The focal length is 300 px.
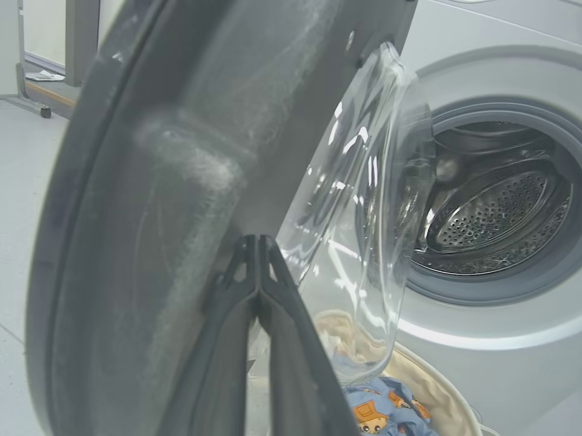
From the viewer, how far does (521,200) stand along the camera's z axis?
29.36 inches

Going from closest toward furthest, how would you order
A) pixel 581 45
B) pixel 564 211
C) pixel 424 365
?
pixel 581 45
pixel 564 211
pixel 424 365

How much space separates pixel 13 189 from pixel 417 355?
4.022ft

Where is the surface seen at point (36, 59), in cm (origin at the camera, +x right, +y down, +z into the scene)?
(-157.8, -99.2, 165.1)

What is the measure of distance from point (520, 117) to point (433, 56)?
0.147 metres

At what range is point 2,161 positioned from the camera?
38.71 inches

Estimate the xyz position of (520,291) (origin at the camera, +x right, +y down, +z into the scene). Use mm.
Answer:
(370, 119, 510)

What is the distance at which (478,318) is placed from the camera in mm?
553

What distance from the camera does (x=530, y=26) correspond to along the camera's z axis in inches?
14.54

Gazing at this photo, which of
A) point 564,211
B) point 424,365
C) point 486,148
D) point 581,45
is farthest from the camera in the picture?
point 486,148

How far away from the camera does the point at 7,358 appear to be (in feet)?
1.612

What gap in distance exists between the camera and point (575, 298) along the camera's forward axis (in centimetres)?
48.7

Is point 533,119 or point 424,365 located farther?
point 424,365

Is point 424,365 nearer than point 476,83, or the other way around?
point 476,83

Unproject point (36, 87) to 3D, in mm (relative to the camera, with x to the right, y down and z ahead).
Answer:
(-1349, -696, 1423)

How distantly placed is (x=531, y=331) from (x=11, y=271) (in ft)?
3.504

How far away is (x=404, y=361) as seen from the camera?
1.907 feet

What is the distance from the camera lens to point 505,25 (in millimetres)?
375

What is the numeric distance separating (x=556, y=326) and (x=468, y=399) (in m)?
0.215

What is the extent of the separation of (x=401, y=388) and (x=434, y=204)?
18.02 inches

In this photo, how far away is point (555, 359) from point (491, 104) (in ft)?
1.409

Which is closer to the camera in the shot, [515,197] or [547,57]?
[547,57]

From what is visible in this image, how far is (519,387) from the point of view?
55.4 cm
